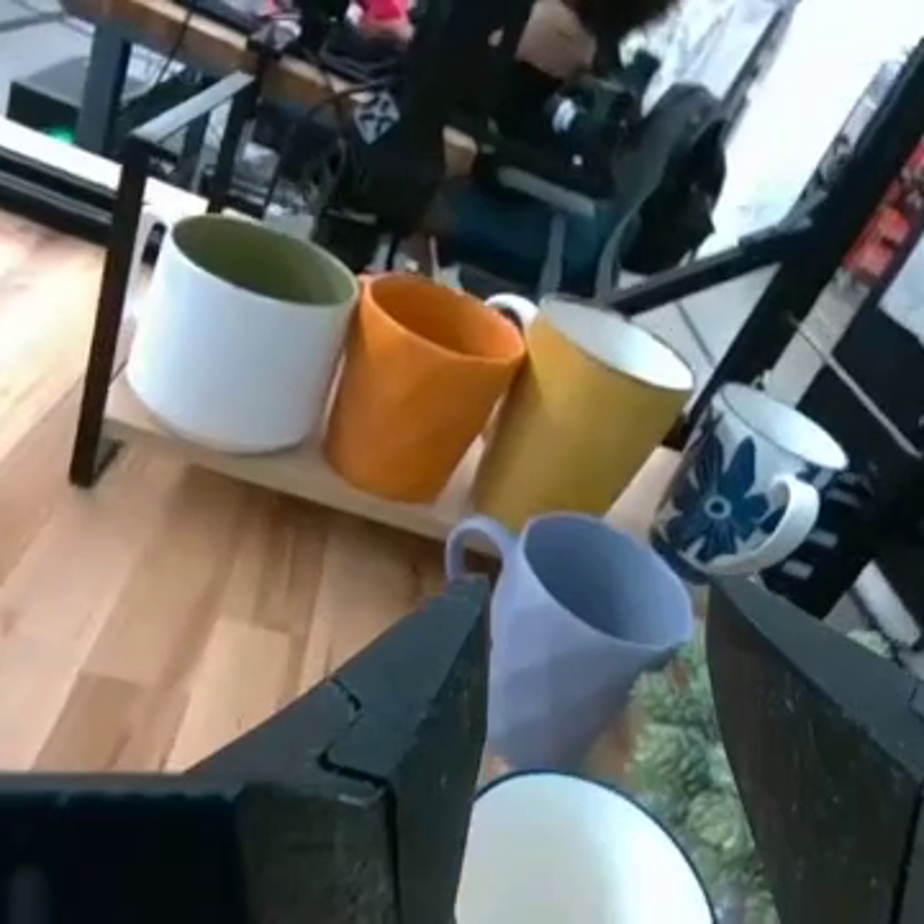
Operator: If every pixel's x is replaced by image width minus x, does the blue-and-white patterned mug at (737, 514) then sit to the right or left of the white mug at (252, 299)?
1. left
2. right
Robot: 1. left
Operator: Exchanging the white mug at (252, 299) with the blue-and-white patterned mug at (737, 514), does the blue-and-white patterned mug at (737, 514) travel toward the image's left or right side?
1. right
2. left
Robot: 2. left
